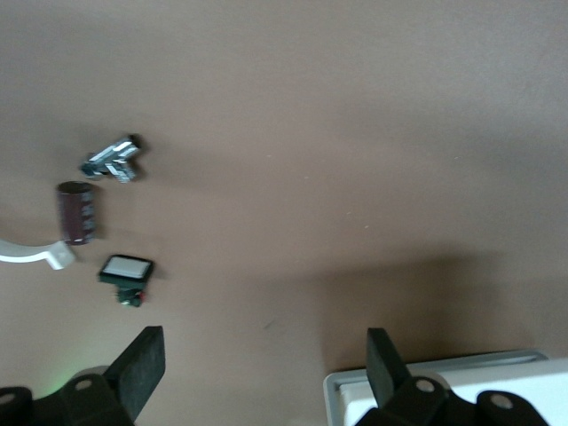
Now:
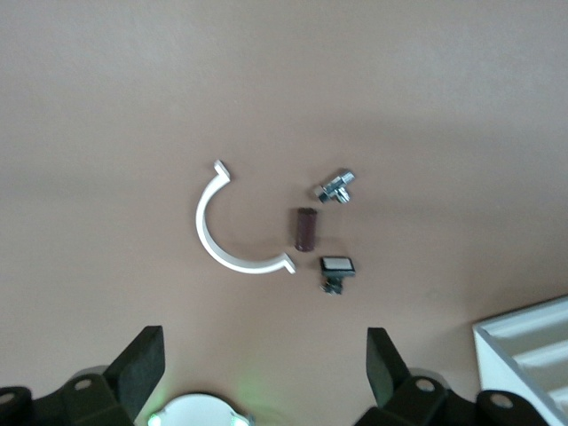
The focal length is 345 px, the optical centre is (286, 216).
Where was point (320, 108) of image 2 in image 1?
[80, 28]
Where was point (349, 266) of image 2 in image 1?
[139, 274]
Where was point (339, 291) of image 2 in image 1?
[137, 304]
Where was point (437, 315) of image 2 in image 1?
[283, 353]
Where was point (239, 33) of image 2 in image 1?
out of view
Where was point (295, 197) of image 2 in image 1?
[65, 165]
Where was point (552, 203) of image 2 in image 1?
[447, 232]
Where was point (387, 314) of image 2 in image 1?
[213, 341]
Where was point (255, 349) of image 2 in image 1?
[41, 355]
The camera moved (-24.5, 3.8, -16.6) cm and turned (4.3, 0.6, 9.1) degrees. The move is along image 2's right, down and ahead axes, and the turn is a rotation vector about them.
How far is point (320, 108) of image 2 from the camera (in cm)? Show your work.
Match in image 1: (80, 28)
Lens distortion: small
Corrected for the turn = (80, 28) rotated by (-4.3, -0.6, -9.1) degrees = (58, 93)
Shift in x = 58 - 320 = -262 px
Pixels from centre = 58 - 286 = -228 px
Depth = (focal length * move right - pixels from centre * move ahead) / shift = (345 * (-24.5) - (-228) * (-16.6)) / (-262) = (-8452.5 - 3784.8) / (-262) = -12237.3 / (-262) = 46.7 cm
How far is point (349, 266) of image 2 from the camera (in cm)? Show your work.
Match in image 1: (139, 274)
Lens distortion: small
Corrected for the turn = (139, 274) rotated by (-4.3, -0.6, -9.1) degrees = (145, 325)
Shift in x = 145 - 349 = -204 px
Pixels from centre = 145 - 286 = -141 px
Depth = (focal length * move right - pixels from centre * move ahead) / shift = (345 * (-24.5) - (-141) * (-16.6)) / (-204) = (-8452.5 - 2340.6) / (-204) = -10793.1 / (-204) = 52.9 cm
